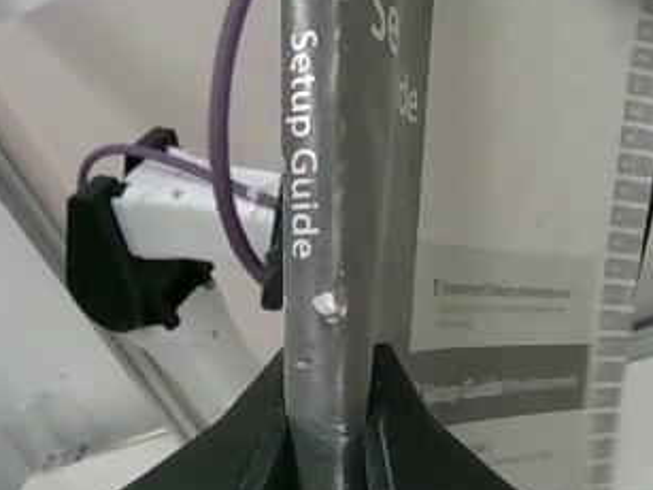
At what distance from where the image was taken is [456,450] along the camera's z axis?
0.09 meters

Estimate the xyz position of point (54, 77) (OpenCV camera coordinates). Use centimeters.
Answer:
(-28.1, -17.3, 88.6)

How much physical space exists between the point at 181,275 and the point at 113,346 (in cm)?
47.0

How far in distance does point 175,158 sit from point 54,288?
2.001ft

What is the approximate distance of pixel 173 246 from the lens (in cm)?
54.5

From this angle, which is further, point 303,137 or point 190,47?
point 190,47

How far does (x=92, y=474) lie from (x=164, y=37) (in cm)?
61.5

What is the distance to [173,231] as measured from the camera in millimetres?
535

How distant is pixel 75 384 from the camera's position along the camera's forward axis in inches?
45.92

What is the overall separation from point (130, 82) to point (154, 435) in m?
0.52

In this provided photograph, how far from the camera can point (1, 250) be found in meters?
1.07

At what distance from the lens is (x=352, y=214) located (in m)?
0.10

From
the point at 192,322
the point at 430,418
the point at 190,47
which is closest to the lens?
the point at 430,418

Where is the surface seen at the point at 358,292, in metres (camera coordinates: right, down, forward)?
(0.004, 0.006, 0.106)

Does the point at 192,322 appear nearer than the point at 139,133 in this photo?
Yes

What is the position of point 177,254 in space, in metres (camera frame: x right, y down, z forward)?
(-0.096, 0.006, 0.551)

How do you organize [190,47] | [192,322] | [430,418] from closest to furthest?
[430,418] < [192,322] < [190,47]

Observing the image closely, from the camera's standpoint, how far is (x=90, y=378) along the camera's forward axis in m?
1.16

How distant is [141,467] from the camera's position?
3.630 ft

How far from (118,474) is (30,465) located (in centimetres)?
19.6

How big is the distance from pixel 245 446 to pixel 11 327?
3.662 feet

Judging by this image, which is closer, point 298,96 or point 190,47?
point 298,96

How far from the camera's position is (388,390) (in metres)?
0.12
